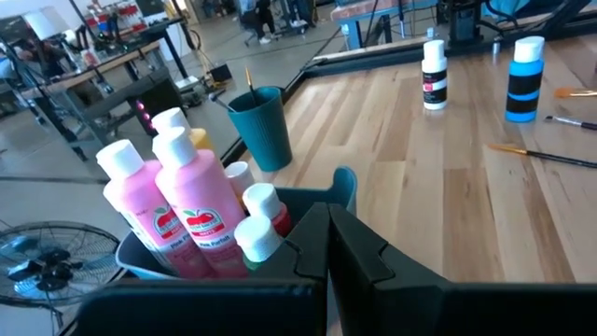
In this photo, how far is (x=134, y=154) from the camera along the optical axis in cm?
23.8

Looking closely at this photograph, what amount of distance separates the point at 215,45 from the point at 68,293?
505.8 cm

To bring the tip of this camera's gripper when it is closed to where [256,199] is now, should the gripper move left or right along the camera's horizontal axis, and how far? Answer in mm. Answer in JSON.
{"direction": "left", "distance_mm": 45}

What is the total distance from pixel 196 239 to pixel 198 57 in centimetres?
532.2

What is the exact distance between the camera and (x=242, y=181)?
0.919ft

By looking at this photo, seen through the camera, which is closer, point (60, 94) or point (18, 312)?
point (18, 312)

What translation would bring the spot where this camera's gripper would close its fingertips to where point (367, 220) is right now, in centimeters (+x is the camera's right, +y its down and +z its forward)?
(6.2, 3.5, 21.6)

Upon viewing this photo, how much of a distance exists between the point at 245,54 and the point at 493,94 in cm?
522.0

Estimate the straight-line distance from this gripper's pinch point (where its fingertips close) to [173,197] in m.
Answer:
0.153

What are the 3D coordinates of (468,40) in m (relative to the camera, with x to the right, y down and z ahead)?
(0.348, -0.268, 0.618)

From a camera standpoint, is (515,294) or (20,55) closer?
(515,294)

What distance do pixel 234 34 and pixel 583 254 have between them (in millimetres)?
6393

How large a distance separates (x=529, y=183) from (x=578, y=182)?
1.54 inches

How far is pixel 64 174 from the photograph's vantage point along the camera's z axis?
315.5cm

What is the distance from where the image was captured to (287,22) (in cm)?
544.9

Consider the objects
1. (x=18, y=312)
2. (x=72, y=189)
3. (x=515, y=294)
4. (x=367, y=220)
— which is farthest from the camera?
(x=72, y=189)

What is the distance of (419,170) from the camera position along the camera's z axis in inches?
14.55

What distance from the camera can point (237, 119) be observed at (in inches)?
16.01

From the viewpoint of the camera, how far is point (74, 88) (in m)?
2.849

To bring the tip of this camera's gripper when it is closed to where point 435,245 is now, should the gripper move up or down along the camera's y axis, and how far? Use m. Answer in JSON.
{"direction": "down", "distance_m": 0.050}

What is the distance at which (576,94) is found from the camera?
1.314 feet

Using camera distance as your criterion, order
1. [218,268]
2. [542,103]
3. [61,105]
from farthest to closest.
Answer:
[61,105], [542,103], [218,268]

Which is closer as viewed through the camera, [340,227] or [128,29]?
[340,227]

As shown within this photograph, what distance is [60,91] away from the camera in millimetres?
2630

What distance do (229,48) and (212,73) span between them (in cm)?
130.1

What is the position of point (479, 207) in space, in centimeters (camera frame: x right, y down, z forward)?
(17.8, 3.7, 29.7)

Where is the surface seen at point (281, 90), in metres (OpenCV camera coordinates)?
(-0.043, -0.181, 0.680)
